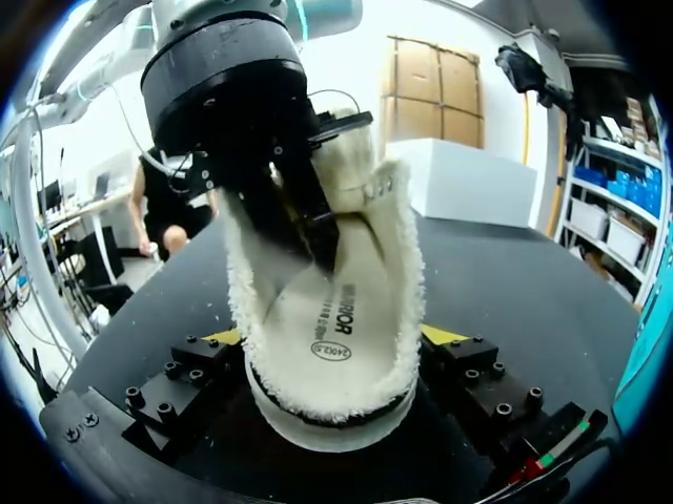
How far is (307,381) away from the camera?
0.226 feet

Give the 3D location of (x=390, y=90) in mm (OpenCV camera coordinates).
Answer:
(362, -1059, 1183)

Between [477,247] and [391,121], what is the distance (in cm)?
132.0

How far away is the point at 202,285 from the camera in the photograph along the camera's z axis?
0.557 feet

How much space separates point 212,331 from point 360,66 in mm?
1732

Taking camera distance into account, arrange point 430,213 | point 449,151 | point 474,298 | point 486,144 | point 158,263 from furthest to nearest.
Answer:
point 158,263, point 486,144, point 430,213, point 449,151, point 474,298

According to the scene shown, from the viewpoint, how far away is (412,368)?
0.063 meters

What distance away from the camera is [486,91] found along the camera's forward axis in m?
1.107

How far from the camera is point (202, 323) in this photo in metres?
0.128

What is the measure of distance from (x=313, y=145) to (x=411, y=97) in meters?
1.538

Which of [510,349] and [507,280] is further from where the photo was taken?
[507,280]

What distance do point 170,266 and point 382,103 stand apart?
1.563 m

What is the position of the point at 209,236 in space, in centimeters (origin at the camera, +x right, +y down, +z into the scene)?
(-17.3, -1.7, 27.0)

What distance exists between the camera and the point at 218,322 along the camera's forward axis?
5.15 inches

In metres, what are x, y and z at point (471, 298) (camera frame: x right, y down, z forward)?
(0.115, 0.042, 0.162)

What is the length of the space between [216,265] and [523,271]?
35.1 centimetres

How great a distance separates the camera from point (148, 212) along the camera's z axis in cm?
89.2

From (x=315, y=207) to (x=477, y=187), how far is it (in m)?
0.366

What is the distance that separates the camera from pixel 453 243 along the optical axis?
0.274 meters

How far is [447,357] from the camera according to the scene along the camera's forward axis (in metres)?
0.067

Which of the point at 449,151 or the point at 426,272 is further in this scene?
the point at 449,151

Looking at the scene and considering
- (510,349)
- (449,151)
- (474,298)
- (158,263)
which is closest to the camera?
(510,349)

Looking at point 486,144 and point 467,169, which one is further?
point 486,144
